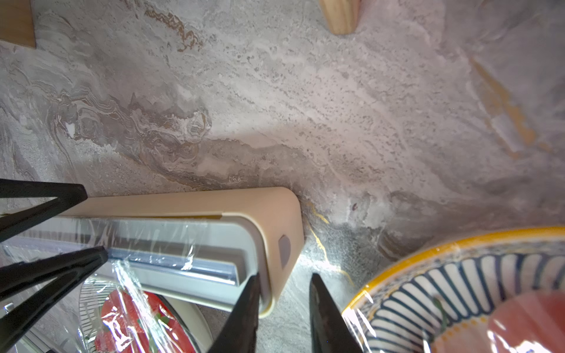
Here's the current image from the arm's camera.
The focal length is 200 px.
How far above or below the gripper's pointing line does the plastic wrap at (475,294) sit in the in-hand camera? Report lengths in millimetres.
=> down 15 mm
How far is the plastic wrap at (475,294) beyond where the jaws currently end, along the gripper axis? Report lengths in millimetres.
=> 6 mm
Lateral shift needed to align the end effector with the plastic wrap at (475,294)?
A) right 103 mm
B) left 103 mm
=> A
